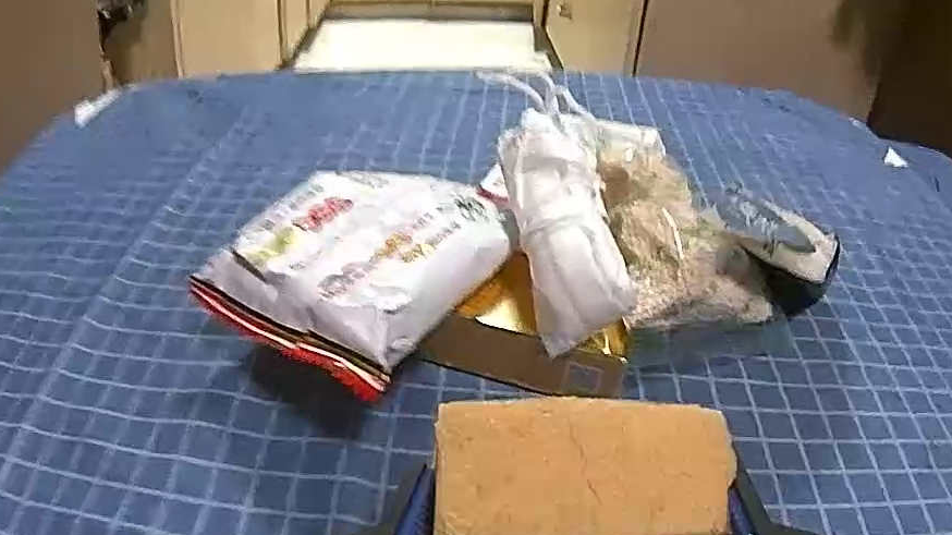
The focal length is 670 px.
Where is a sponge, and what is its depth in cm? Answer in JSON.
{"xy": [578, 495], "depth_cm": 9.9}
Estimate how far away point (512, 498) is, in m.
0.098
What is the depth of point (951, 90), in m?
1.004
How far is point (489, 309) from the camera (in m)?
0.201
